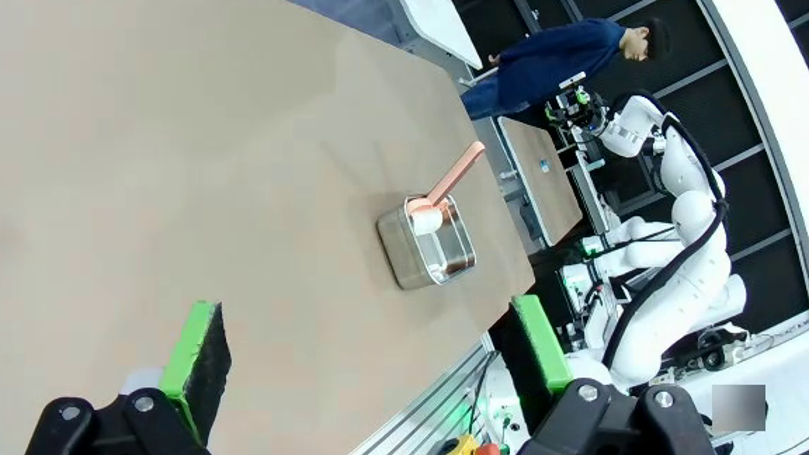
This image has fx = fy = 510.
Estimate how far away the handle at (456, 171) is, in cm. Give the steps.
Real size ≈ 10.8 cm
Opposite edges: (430, 203), (481, 143)
Apparent size = √((481 - 430)² + (203 - 143)²) = 79 px
Depth = focal length · real size / apparent size = 510 · 10.8 / 79 = 69.7 cm
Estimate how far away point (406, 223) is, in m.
0.65
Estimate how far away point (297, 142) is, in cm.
61.8
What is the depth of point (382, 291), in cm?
63.2
